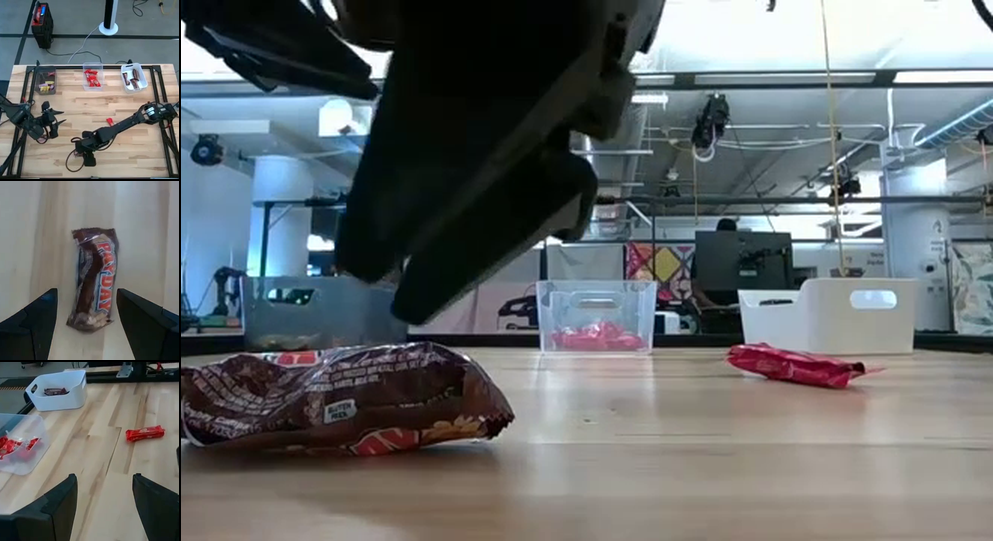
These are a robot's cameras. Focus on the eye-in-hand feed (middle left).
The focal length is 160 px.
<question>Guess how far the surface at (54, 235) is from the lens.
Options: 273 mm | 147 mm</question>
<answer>147 mm</answer>
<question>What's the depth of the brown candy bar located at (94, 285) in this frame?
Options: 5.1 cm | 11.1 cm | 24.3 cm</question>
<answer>11.1 cm</answer>
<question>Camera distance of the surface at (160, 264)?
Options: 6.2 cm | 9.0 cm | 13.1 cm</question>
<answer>13.1 cm</answer>
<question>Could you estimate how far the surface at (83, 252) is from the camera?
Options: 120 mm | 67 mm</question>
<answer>120 mm</answer>
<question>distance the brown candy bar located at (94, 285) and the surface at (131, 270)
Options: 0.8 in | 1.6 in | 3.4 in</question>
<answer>1.6 in</answer>
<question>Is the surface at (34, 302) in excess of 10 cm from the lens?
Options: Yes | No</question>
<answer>No</answer>
